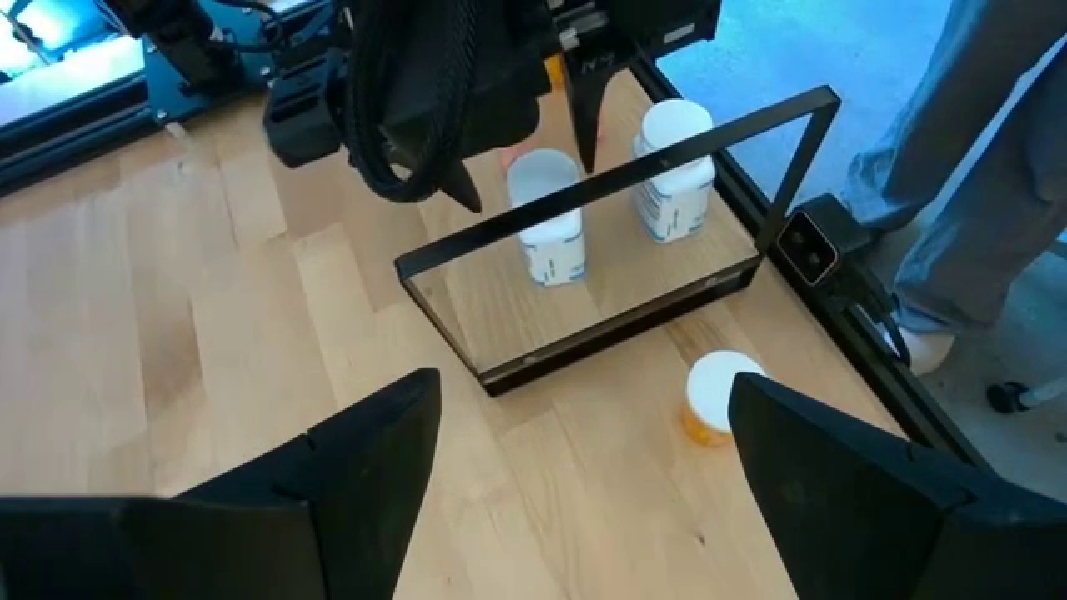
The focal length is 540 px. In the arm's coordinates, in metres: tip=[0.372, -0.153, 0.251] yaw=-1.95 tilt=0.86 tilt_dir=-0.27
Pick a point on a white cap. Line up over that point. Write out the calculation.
White cap: pixel (709, 385)
Going straight down, the gripper lands at: (609, 536)
Offset right in the picture ≈ 0.060 m
Offset up in the picture ≈ 0.069 m
Picture right, in the arm's axes = (cos(yaw), sin(yaw)) = (cos(-1.95), sin(-1.95)) = (-0.370, -0.929)
Picture up, in the arm's axes = (-sin(yaw), cos(yaw)) = (0.929, -0.370)
Move = offset right * picture right + offset up * picture up = 0.060 * (-0.370, -0.929) + 0.069 * (0.929, -0.370) = (0.042, -0.081) m
Goal = tip + move = (0.372, -0.153) + (0.042, -0.081) = (0.414, -0.234) m
Length of the move = sqrt(0.042^2 + (-0.081)^2) = 0.091 m
Already lined up (within 0.02 m)? 0.091 >= 0.02, so no
